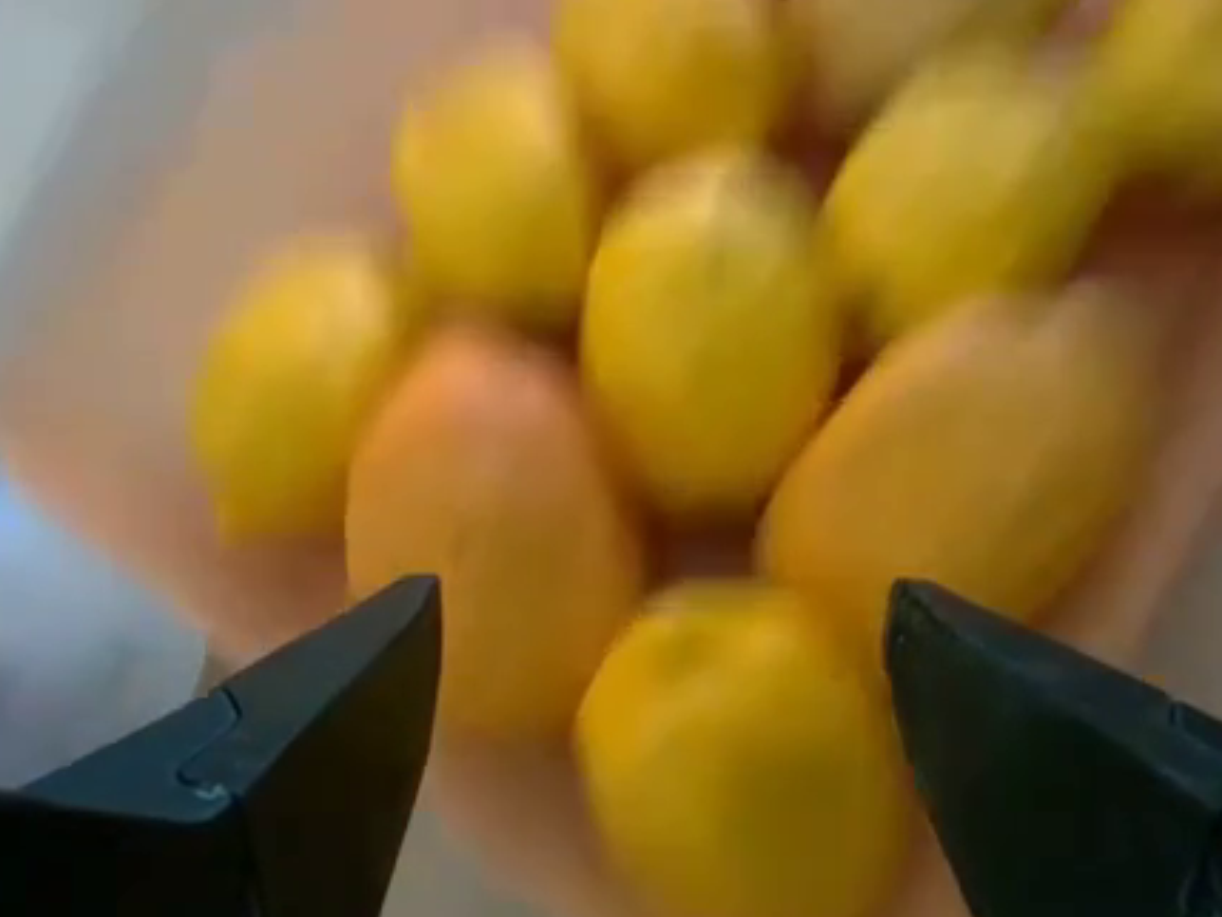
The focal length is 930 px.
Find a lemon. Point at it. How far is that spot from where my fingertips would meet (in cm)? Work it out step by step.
Where the fingertips would meet: at (666, 629), depth ≈ 11.0 cm
Lemon: at (739, 747), depth ≈ 13.2 cm
Forward = object depth - fingertip depth = 13.2 - 11.0 = 2.2 cm
Right of the fingertips ≈ 1.3 cm
Down from the fingertips ≈ 2.1 cm
Straight-line distance = sqrt(forward^2 + right^2 + down^2) = sqrt(2.2^2 + 1.3^2 + 2.1^2) = 3.3 cm
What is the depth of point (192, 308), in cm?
24.8
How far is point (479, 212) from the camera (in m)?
0.183
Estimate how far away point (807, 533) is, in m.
0.152
